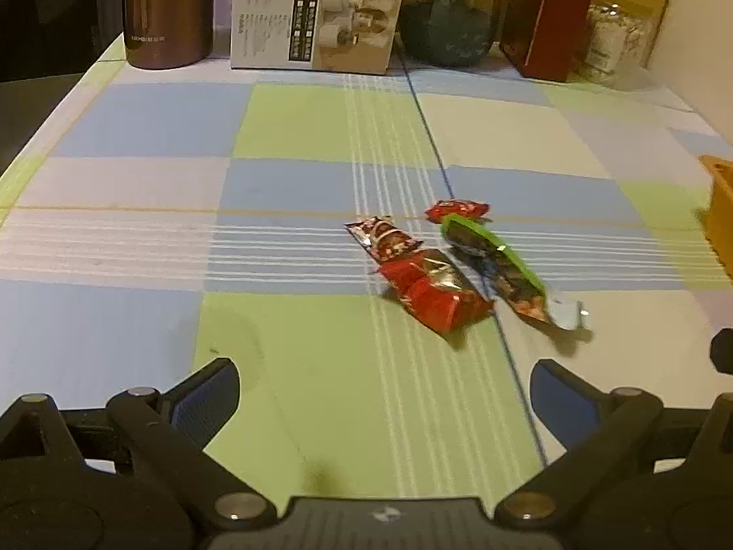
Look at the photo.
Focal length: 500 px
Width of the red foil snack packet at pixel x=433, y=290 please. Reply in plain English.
About 2.0in, judging by the image.

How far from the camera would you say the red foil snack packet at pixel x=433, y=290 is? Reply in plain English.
Roughly 10.8in.

